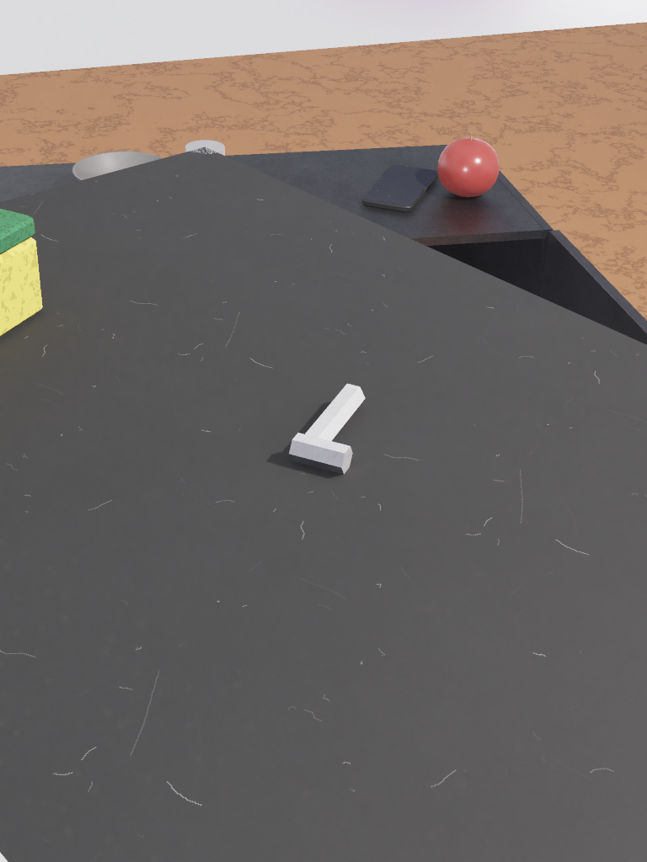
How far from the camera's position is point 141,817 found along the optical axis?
232mm

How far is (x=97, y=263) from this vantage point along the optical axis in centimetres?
42.9

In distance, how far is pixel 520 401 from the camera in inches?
14.20

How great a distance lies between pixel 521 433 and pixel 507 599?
0.235 ft

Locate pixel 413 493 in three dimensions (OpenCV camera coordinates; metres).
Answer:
(0.023, 0.016, 0.321)

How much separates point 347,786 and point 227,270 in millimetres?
227

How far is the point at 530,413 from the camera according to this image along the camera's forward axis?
1.165 ft

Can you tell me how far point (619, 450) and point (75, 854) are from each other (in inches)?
7.21

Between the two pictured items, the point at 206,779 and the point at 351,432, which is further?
the point at 351,432

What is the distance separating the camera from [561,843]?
0.229m

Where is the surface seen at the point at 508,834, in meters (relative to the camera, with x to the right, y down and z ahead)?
(0.034, 0.073, 0.231)

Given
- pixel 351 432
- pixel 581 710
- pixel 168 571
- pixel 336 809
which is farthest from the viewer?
pixel 351 432

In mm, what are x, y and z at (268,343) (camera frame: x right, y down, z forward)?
(-17, -27, 385)

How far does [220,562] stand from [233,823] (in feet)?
0.250

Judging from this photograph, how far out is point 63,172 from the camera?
1734 millimetres

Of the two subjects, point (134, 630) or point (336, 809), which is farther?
point (134, 630)

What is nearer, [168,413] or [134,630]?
[134,630]

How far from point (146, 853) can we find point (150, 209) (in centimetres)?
29.3

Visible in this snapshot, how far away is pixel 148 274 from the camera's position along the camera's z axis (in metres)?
0.423

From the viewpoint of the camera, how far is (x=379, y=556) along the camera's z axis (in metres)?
0.299

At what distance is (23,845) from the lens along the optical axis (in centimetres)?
22.6

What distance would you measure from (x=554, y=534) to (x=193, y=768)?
11.1cm

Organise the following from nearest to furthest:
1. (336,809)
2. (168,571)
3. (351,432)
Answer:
(336,809)
(168,571)
(351,432)
